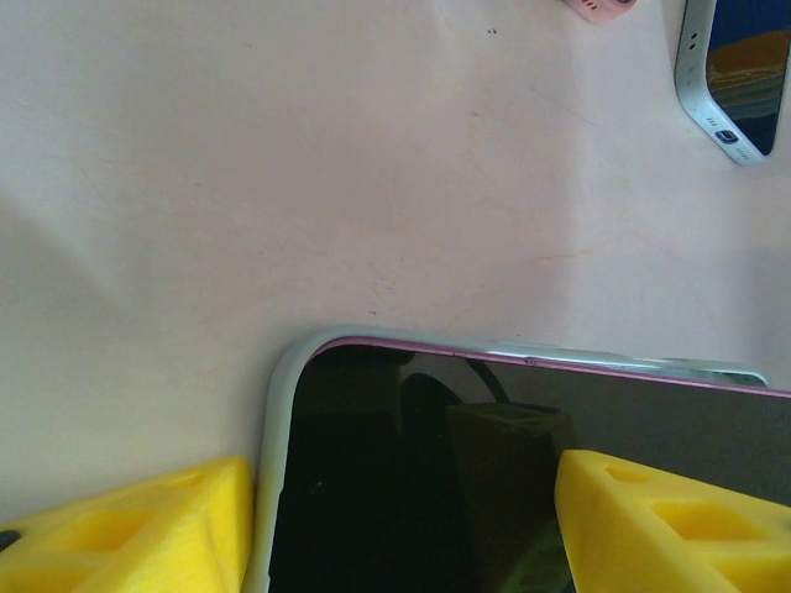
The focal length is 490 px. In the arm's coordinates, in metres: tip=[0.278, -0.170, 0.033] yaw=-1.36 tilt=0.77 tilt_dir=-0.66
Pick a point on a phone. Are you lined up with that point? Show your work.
Phone: pixel (732, 64)
Where the gripper would land, going straight down: (393, 471)
Gap right in the picture ≈ 0.163 m
Gap up in the picture ≈ 0.126 m
Picture right, in the arm's axes = (cos(yaw), sin(yaw)) = (cos(-1.36), sin(-1.36)) = (0.209, -0.978)
Picture up, in the arm's axes = (-sin(yaw), cos(yaw)) = (0.978, 0.209)
Move = gap right × picture right + gap up × picture up = 0.163 × (0.209, -0.978) + 0.126 × (0.978, 0.209) = (0.157, -0.133) m
Target = tip + move = (0.278, -0.170) + (0.157, -0.133) = (0.435, -0.303) m
Length of the move = √(0.157² + (-0.133)²) = 0.206 m
Lined up (within 0.02 m)? 0.206 ≥ 0.02, so no
